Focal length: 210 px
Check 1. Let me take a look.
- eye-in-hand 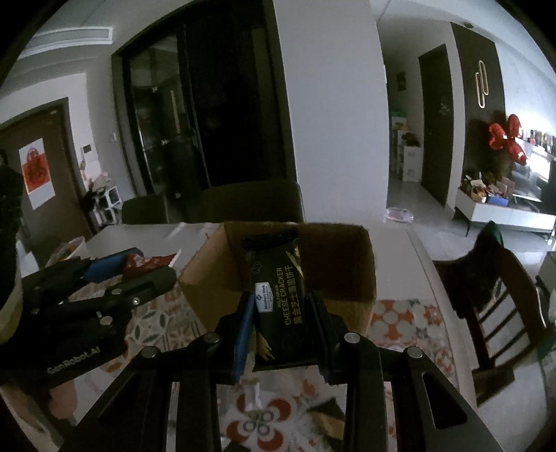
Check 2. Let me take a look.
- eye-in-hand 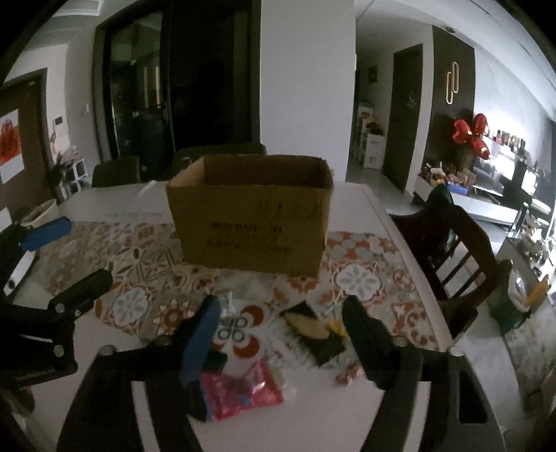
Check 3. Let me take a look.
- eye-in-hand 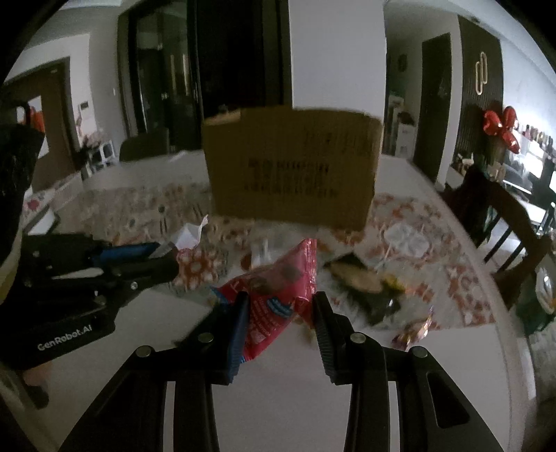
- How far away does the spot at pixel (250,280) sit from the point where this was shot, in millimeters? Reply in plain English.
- The estimated depth of the spot at pixel (250,280) from the camera is 118 mm.
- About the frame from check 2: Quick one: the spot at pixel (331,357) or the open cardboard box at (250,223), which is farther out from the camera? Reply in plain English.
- Looking at the open cardboard box at (250,223) and the spot at pixel (331,357), the one further back is the open cardboard box at (250,223).
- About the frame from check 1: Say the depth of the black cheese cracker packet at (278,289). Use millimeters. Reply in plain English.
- Measured from the camera, the black cheese cracker packet at (278,289) is 119 mm away.
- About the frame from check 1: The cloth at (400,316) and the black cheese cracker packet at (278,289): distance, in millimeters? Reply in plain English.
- The actual distance between the cloth at (400,316) and the black cheese cracker packet at (278,289) is close to 303 mm.
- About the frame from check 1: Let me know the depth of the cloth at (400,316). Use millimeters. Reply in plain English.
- In camera coordinates, the cloth at (400,316) has a depth of 313 mm.
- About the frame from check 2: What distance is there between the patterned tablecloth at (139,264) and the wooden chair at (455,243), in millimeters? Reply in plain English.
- Taking depth into account, the patterned tablecloth at (139,264) and the wooden chair at (455,243) are 727 mm apart.
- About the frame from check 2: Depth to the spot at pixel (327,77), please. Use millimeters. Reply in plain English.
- Along the camera's viewing axis, the spot at pixel (327,77) is 1017 mm out.
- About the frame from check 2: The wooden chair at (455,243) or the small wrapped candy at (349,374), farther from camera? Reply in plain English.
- Between the small wrapped candy at (349,374) and the wooden chair at (455,243), the one that lies farther from the camera is the wooden chair.
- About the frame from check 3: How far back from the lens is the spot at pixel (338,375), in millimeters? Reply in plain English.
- The spot at pixel (338,375) sits 62 mm from the camera.
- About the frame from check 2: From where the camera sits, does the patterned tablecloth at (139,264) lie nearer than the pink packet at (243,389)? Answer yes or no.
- No.
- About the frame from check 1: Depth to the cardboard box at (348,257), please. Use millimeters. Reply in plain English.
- The depth at the cardboard box at (348,257) is 323 mm.
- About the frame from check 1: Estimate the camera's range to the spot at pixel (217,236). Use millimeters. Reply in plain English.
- The depth at the spot at pixel (217,236) is 332 mm.
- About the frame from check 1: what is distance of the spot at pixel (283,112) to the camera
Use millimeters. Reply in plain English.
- The distance from the camera to the spot at pixel (283,112) is 1112 mm.
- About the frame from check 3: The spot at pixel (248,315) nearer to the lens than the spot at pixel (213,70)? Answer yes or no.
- Yes.
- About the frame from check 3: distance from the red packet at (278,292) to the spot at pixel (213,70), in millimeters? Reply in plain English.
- The real-world distance between the red packet at (278,292) and the spot at pixel (213,70) is approximately 1745 mm.
